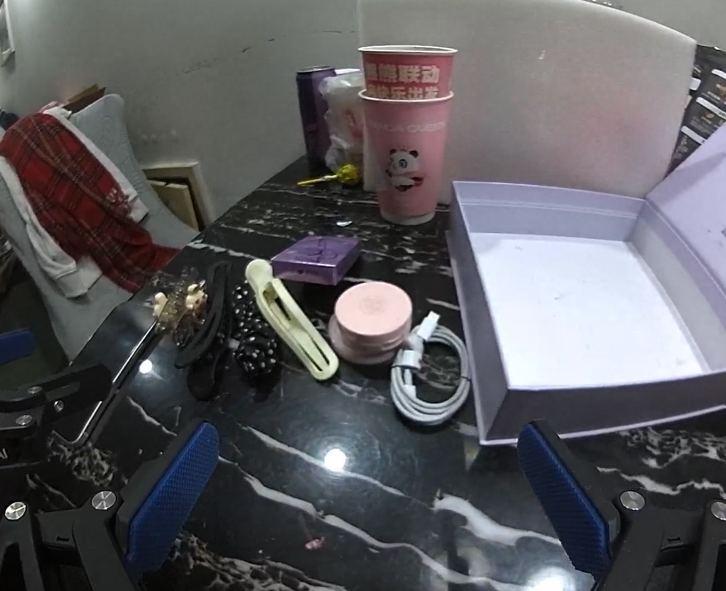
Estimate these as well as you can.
By my estimate, the point at [83, 406] is 12.5cm from the camera.
From the viewpoint of this photo, the open lilac box near [585, 317] is 25.7cm away.
Comparing how far the point at [374, 108] and the point at [133, 90] are from the camera, the farther is the point at [133, 90].
Comparing the point at [356, 399] and the point at [567, 96], the more distant object is the point at [567, 96].
Of the point at [245, 387] and the point at [412, 262], the more remote from the camera is the point at [412, 262].
